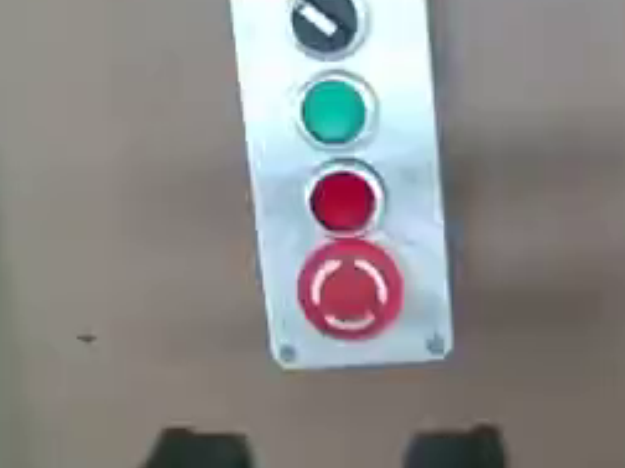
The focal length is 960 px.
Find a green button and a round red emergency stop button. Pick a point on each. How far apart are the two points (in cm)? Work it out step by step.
Green button: pixel (331, 105), depth ≈ 34.7 cm
Round red emergency stop button: pixel (348, 286), depth ≈ 35.3 cm
Difference in the image plane ≈ 6.6 cm
Depth difference = 35.3 − 34.7 = 0.6 cm
Distance = √(difference in the image plane² + depth difference²) = √(6.6² + 0.6²) = 6.6 cm
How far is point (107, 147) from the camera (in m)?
0.43
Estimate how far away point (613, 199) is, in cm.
42.4
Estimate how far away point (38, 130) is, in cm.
43.3
